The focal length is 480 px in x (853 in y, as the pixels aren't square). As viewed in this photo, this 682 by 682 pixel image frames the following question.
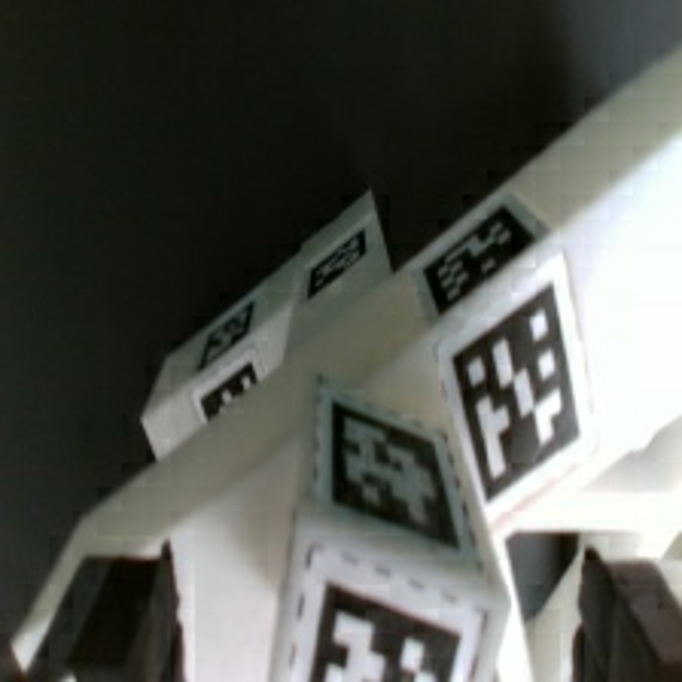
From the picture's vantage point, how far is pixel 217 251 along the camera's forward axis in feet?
0.625

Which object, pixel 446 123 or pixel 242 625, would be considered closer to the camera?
pixel 242 625

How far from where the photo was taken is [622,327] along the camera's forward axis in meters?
0.092

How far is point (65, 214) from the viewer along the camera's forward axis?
0.187 meters

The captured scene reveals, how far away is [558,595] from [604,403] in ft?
0.134

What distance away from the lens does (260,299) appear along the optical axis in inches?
7.18

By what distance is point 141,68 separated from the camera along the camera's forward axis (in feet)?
0.581

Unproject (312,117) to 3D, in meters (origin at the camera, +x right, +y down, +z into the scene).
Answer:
(-0.013, -0.046, 0.181)

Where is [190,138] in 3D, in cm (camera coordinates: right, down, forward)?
(-5.9, -4.2, 18.2)

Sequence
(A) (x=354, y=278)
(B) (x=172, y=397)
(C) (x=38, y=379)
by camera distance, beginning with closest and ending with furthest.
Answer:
(A) (x=354, y=278)
(B) (x=172, y=397)
(C) (x=38, y=379)

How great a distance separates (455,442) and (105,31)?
0.507 feet

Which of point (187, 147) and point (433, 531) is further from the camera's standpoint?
point (187, 147)

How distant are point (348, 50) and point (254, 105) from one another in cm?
3.7

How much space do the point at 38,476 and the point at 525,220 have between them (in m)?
0.207

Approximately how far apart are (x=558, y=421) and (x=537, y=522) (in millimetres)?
15

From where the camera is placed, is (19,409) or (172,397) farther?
(19,409)

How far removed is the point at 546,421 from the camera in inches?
3.76

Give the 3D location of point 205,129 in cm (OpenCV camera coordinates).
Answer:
(-5.3, -4.4, 18.2)

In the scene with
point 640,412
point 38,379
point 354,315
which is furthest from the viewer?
point 38,379

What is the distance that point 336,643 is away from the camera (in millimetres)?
67

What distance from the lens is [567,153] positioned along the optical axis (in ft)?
0.355

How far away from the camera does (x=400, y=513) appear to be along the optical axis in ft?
0.237

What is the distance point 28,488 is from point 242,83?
137 millimetres
